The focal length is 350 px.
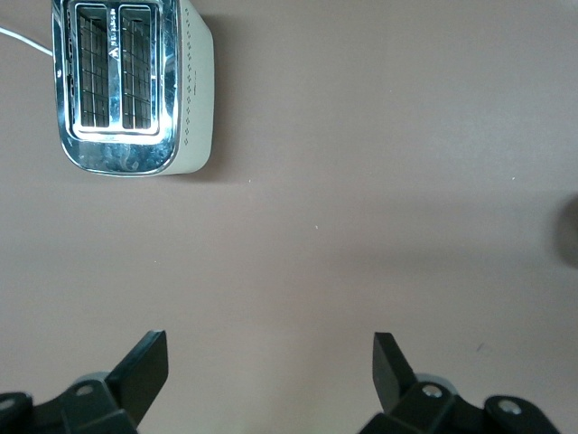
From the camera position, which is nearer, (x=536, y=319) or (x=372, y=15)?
(x=372, y=15)

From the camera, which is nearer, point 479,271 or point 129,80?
point 129,80

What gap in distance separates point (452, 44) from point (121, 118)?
0.512m

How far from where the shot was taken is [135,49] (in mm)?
441

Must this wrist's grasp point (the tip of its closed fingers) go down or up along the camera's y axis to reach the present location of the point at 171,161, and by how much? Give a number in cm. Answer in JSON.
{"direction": "up", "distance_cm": 13.7}

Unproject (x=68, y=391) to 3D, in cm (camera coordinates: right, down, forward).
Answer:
(-6.8, 5.2, 10.5)

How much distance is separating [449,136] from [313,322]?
400 mm

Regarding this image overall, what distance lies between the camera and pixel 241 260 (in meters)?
0.628

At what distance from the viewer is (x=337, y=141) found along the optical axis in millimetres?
589

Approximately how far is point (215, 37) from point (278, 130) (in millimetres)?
183

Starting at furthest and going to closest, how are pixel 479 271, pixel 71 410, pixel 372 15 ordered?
1. pixel 479 271
2. pixel 372 15
3. pixel 71 410

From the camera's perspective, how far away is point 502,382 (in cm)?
64.6

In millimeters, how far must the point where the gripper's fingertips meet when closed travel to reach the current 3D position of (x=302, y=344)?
514

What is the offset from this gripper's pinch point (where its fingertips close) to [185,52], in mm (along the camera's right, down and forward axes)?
(-121, -270, 266)

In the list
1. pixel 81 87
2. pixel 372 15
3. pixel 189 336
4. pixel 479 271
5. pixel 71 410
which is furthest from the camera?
pixel 189 336

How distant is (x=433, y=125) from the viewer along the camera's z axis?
57.9cm

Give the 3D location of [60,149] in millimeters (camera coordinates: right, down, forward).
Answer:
(-406, -125, 610)

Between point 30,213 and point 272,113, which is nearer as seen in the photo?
point 272,113

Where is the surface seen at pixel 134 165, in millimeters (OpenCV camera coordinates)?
(-196, -68, 434)

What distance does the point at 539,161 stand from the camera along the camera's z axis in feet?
1.909

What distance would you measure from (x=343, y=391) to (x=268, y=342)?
17.3cm

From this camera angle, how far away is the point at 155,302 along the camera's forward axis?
2.125ft

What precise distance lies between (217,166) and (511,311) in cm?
58.3

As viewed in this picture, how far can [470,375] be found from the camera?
646mm

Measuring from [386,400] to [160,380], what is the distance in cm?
9.0

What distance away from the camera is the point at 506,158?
1.914 ft

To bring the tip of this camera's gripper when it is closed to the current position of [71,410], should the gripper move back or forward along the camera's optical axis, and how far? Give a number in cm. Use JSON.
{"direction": "back", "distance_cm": 6.9}
